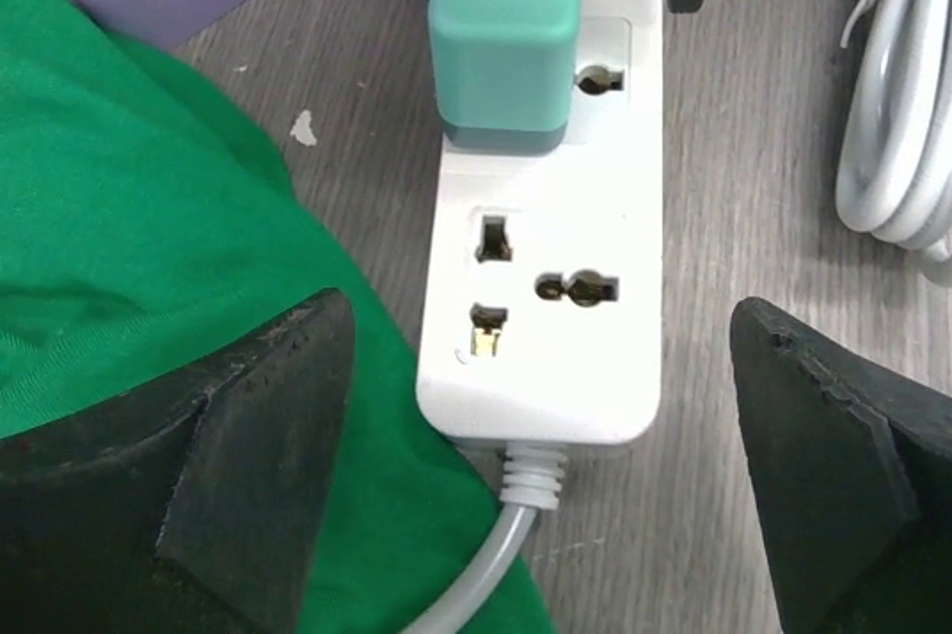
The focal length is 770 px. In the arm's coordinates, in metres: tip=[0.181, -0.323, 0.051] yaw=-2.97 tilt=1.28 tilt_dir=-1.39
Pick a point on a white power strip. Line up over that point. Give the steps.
White power strip: at (540, 359)
Spot straight below the gripper: (542, 317)
Error right in the picture: about -0.001 m
Error up in the picture: about -0.009 m
Picture right, in the arm's axes = (cos(yaw), sin(yaw)) = (cos(-2.97), sin(-2.97)) = (-0.985, -0.171)
Picture up, in the arm's axes = (-sin(yaw), cos(yaw)) = (0.171, -0.985)
Move = error right * picture right + error up * picture up = -0.001 * (-0.985, -0.171) + (-0.009) * (0.171, -0.985) = (-0.001, 0.009) m
New position = tip + move = (0.181, -0.323) + (-0.001, 0.009) = (0.180, -0.314) m
Length of the move = sqrt((-0.001)^2 + 0.009^2) = 0.009 m
Lined up already (within 0.02 m)? 0.009 < 0.02, so yes
